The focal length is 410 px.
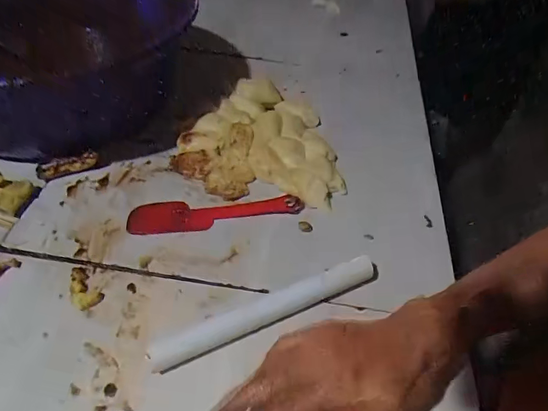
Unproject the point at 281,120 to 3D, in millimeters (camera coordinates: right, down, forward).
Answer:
(11, -125, 591)

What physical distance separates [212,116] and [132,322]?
312 mm

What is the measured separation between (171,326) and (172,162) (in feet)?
0.77

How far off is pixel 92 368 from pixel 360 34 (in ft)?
2.19

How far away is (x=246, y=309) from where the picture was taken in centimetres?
40.4

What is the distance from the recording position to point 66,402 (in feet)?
1.12

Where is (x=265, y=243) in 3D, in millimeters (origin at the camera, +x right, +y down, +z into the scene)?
(-10, 44, 464)

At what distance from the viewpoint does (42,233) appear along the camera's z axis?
459mm

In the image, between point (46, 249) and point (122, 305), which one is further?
point (46, 249)

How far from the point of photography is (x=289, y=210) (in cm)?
49.8

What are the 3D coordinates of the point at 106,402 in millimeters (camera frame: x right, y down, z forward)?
(-140, 166, 341)

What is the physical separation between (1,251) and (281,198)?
12.50 inches

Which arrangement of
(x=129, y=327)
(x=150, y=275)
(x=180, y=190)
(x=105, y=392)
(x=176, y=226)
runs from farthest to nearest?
(x=180, y=190) → (x=176, y=226) → (x=150, y=275) → (x=129, y=327) → (x=105, y=392)

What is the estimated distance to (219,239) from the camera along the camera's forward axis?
0.46 metres

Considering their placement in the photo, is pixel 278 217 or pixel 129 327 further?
pixel 278 217

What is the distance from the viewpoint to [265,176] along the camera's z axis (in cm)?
53.8

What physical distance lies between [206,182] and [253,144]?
0.09m

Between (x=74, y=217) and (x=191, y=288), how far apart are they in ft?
0.57

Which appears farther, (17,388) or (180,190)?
(180,190)

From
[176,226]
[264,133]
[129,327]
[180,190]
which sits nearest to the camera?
[129,327]

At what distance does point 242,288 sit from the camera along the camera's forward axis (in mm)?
425

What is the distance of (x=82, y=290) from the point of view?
0.41m

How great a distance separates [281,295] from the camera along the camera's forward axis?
408 mm
